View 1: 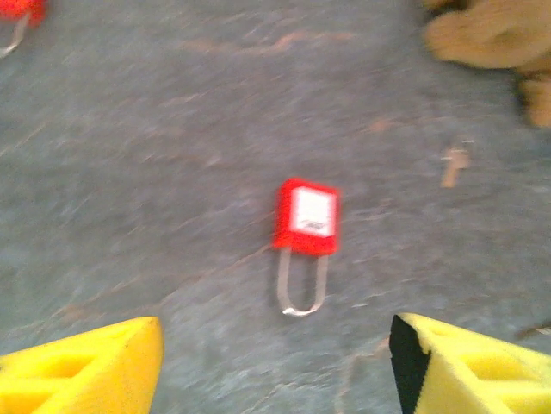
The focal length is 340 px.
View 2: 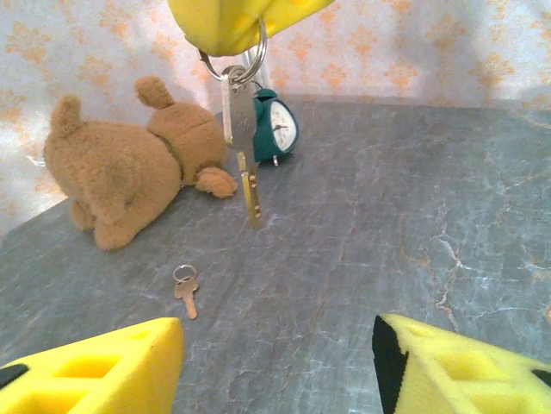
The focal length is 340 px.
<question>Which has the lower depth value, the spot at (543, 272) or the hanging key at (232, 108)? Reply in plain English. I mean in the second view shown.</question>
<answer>The nearer one is the hanging key at (232, 108).</answer>
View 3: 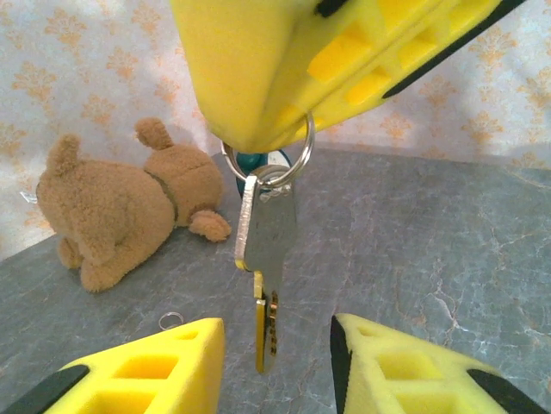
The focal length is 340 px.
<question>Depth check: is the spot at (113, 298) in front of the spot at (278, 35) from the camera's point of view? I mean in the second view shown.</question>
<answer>Yes.</answer>
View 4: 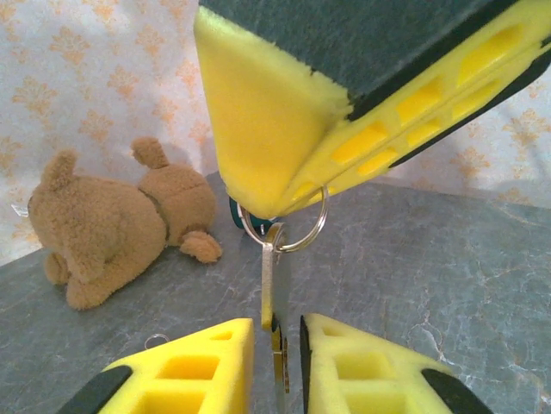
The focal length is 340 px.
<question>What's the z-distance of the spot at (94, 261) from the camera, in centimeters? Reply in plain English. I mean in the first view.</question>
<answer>Close to 18.7 cm.</answer>
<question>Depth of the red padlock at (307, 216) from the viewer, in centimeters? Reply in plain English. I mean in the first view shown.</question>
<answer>Somewhere near 22.1 cm.</answer>
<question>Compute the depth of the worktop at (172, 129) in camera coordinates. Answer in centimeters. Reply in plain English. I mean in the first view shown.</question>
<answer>Looks like 23.2 cm.</answer>
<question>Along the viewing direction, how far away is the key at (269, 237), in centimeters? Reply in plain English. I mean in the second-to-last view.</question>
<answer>The camera is 8.2 cm from the key at (269, 237).</answer>
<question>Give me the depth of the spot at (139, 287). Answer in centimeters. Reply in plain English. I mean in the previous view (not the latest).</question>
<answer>38.3 cm from the camera.</answer>
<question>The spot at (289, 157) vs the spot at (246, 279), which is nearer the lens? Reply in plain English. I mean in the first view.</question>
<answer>That's the spot at (246, 279).</answer>
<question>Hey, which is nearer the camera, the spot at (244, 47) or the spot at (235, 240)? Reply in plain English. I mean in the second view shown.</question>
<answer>I'd say the spot at (244, 47).</answer>
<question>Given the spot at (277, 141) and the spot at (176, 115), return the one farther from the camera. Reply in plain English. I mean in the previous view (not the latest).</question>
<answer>The spot at (176, 115) lies farther out.</answer>
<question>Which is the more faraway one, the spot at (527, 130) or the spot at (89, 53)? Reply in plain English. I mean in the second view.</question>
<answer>That's the spot at (89, 53).</answer>
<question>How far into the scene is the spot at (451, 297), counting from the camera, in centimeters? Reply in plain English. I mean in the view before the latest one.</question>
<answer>The spot at (451, 297) sits about 29.6 cm away.</answer>
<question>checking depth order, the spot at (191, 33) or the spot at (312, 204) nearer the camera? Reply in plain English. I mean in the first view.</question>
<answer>Pretty sure it's the spot at (312, 204).</answer>
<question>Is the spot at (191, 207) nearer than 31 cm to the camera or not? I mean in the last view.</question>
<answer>No.</answer>
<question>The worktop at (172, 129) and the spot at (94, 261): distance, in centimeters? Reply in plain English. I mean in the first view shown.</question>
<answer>About 9.9 cm.</answer>
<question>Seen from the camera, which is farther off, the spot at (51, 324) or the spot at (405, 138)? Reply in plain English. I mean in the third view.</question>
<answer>The more distant is the spot at (405, 138).</answer>
